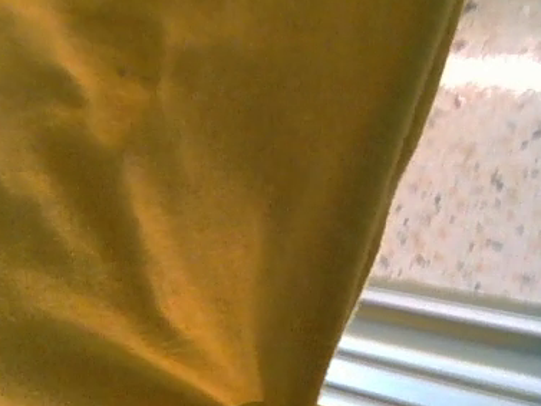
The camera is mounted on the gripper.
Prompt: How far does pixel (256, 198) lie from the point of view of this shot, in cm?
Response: I'd say 13.9 cm.

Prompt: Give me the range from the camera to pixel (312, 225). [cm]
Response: 12.0 cm from the camera.

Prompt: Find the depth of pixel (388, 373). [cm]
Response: Pixel (388, 373) sits about 24.6 cm away.

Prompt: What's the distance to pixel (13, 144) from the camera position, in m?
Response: It's about 0.169 m away.

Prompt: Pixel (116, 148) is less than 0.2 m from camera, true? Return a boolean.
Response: True

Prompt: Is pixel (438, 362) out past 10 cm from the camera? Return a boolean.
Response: True

